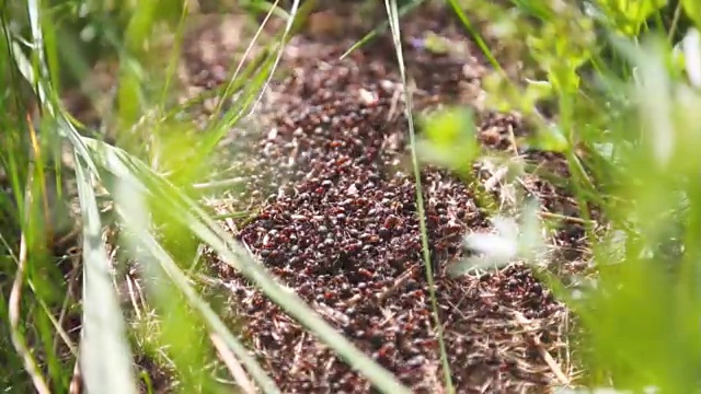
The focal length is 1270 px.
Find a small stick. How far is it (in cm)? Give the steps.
Position in the image: (542, 350)
Endpoints: (515, 312), (567, 385)
Apparent span = √((567 − 515)² + (385 − 312)²) = 90 px
Physical span ≈ 3.7 cm
Distance from the camera = focal length × physical span / apparent span = 1270 × 3.7 / 90 = 52.2 cm
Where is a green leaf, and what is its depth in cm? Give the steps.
Position in the image: (449, 139)
Endpoints: (443, 165), (459, 108)
Apparent span = √((459 − 443)² + (165 − 108)²) = 59 px
Physical span ≈ 2.2 cm
Distance from the camera = focal length × physical span / apparent span = 1270 × 2.2 / 59 = 47.4 cm
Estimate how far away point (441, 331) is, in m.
0.515
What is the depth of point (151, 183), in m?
0.496
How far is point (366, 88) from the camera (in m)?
0.662
